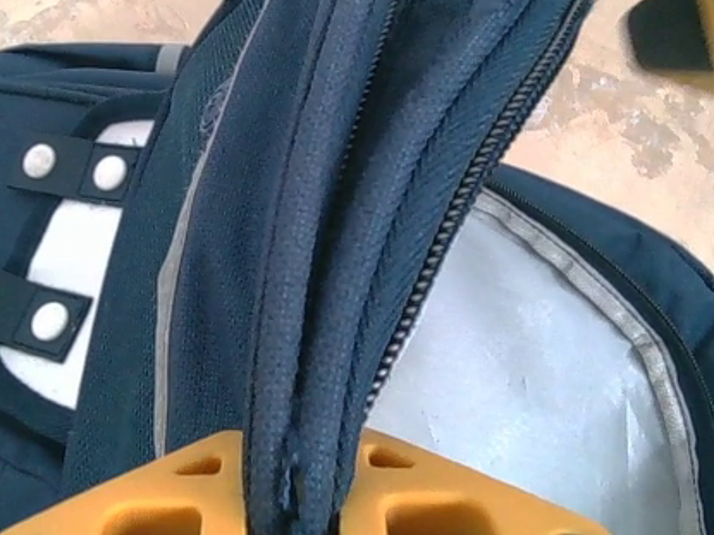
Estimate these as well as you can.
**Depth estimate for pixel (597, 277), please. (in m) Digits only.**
0.275

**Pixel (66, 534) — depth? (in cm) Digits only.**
6.5

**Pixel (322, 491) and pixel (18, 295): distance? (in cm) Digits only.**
19.8

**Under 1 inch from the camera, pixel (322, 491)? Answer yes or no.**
no

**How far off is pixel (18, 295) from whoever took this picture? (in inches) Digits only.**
8.9

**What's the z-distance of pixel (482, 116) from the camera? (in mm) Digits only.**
78

